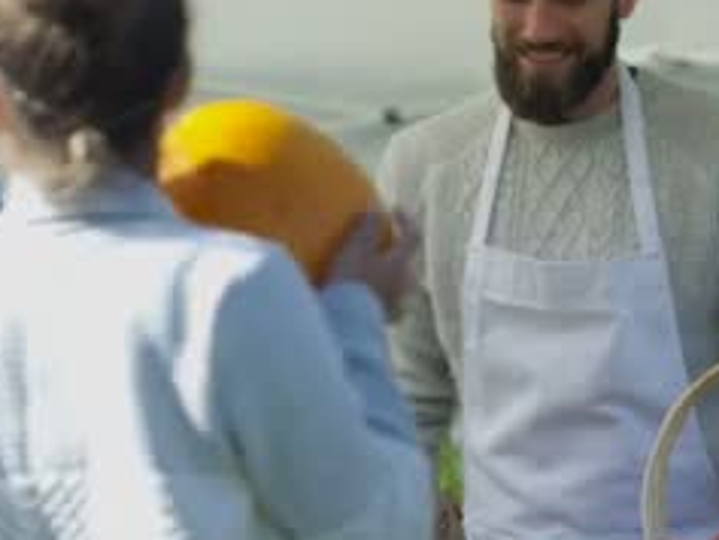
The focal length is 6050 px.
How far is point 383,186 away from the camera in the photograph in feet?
30.2

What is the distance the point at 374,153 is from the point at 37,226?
8743mm

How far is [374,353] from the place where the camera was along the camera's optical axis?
15.9ft

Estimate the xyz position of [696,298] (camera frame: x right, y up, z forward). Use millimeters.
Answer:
(473, -40, 8490)

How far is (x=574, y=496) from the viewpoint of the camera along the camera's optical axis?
8.44 meters

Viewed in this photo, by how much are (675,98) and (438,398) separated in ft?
2.18

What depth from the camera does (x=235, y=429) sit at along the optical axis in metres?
4.64

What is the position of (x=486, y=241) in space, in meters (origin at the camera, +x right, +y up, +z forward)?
(0.18, 0.04, 8.75)

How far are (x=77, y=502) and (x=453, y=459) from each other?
8756 millimetres

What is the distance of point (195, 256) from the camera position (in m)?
4.67

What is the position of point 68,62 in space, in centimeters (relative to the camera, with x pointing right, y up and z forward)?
(-22, 16, 467)

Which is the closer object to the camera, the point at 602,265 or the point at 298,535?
the point at 298,535

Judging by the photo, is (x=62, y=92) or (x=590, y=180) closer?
(x=62, y=92)

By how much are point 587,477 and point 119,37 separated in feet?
12.5

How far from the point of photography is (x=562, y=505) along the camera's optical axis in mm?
8462

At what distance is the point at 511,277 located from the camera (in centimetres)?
864

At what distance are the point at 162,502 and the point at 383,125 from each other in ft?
28.4

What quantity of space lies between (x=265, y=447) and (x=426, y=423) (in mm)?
4526

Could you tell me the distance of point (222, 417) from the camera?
463cm

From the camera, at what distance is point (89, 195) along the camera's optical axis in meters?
4.79

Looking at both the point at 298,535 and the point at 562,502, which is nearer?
the point at 298,535
